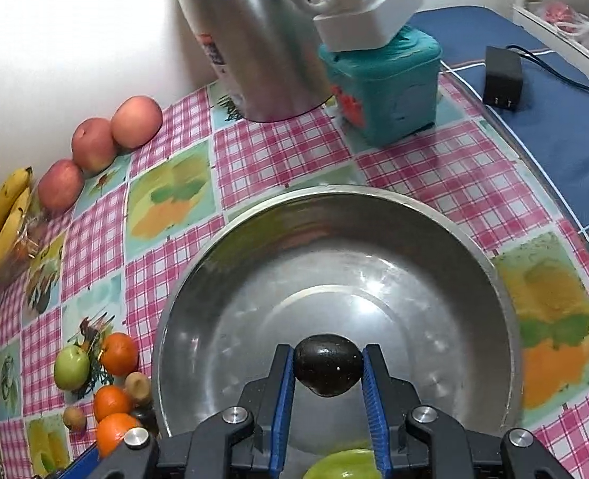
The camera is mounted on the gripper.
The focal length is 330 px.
Calculate the distance from the surface at (x=561, y=400) to the surface at (x=253, y=8).
A: 376 millimeters B: 177 millimeters
A
what is distance of the surface at (x=375, y=5) to the camera
A: 169 millimeters B: 114 millimeters
A
Depth of the surface at (x=575, y=215) minus depth of the surface at (x=561, y=400)?
A: 26 millimeters B: 51 millimeters
B
What depth does the camera see the surface at (x=253, y=8) at?
A: 225 millimeters B: 146 millimeters
A
I need to know which is nearer the camera, the surface at (x=588, y=190) or the surface at (x=117, y=312).
A: the surface at (x=117, y=312) B: the surface at (x=588, y=190)
B
what is distance of the surface at (x=167, y=53) to the camera
A: 731 millimeters B: 374 millimeters
B
